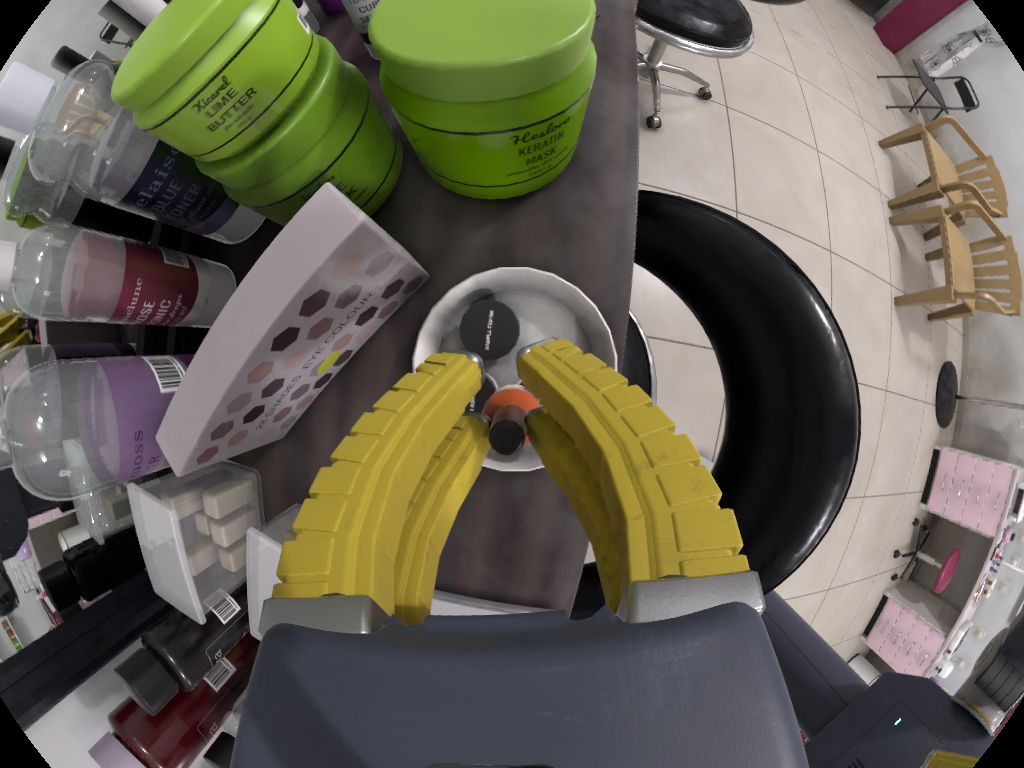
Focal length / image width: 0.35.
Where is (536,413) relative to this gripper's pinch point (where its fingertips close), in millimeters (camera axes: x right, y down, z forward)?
(13, 7, 1)

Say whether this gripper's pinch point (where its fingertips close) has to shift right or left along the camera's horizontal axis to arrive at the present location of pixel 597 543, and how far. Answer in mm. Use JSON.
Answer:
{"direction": "right", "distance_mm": 28}

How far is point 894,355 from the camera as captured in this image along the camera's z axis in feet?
3.914

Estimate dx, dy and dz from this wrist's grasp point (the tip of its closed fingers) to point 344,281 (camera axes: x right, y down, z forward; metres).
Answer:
(-0.086, -0.060, 0.027)

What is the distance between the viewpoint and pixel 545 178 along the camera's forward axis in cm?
24.2

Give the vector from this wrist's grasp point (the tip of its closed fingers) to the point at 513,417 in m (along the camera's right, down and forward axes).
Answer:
(0.004, 0.008, -0.004)

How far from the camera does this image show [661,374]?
1.242m

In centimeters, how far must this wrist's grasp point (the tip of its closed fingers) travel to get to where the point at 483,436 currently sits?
1.8

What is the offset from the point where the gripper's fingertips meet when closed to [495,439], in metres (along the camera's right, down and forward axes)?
(-0.003, 0.016, -0.011)

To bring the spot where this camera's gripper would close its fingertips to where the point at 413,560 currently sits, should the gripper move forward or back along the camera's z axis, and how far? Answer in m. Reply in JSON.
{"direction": "back", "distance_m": 0.052}

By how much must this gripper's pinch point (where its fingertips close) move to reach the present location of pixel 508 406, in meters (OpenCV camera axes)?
(0.001, 0.005, 0.018)

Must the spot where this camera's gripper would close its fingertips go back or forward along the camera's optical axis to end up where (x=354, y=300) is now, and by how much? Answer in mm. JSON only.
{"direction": "forward", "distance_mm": 54}

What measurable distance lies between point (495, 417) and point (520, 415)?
0.011 meters

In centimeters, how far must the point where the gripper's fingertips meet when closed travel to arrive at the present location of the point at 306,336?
12.7

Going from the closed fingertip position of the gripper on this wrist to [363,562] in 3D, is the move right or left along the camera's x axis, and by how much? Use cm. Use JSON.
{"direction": "left", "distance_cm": 2.7}

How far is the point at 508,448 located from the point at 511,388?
48 millimetres

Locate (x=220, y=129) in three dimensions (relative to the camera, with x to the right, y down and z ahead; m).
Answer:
(-0.144, -0.126, 0.105)

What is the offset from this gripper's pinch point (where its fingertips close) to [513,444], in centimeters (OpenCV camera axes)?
(0.4, 1.8, -1.1)

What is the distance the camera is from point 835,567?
4.247ft
